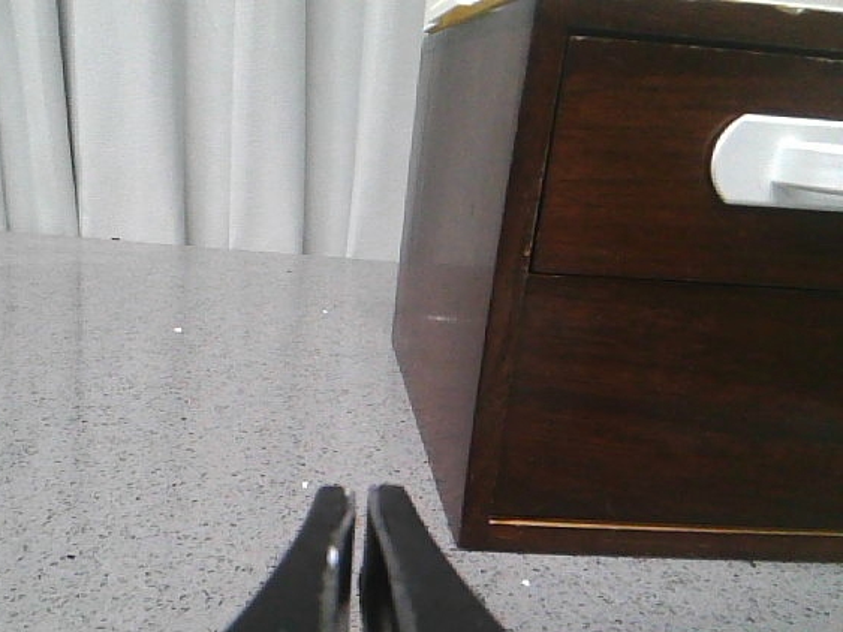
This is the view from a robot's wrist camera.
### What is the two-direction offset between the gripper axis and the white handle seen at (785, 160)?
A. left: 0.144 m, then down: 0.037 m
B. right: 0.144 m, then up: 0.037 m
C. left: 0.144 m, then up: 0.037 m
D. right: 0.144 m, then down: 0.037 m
B.

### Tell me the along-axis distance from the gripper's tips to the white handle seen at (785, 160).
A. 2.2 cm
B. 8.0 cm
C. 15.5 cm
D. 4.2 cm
C.

